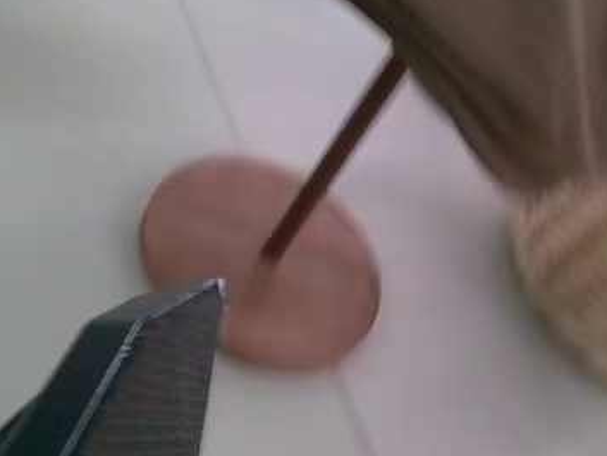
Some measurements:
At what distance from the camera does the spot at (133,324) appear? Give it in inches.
Approximately 3.0 inches

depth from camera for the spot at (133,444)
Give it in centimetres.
Approximately 7.0 centimetres

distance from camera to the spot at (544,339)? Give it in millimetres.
Approximately 446 millimetres

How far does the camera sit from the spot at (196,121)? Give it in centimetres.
Approximately 44.6 centimetres

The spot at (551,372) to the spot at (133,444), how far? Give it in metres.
Approximately 0.409 metres

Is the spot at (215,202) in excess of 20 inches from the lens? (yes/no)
No

